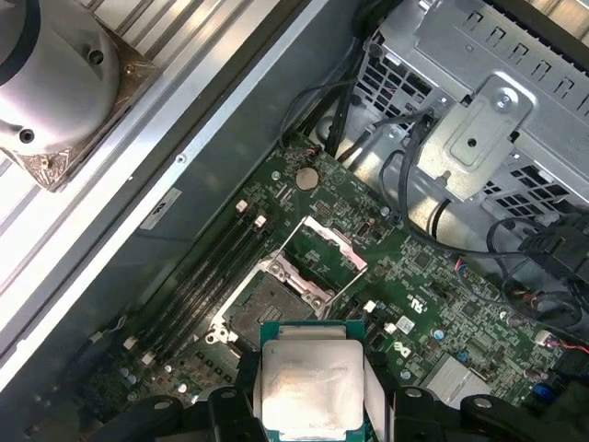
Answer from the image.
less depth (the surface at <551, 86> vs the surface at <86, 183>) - the surface at <551, 86>
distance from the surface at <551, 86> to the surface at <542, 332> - 20.0 cm
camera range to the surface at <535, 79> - 24.3 cm
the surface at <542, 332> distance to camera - 30.8 cm
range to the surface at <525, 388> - 30.7 cm
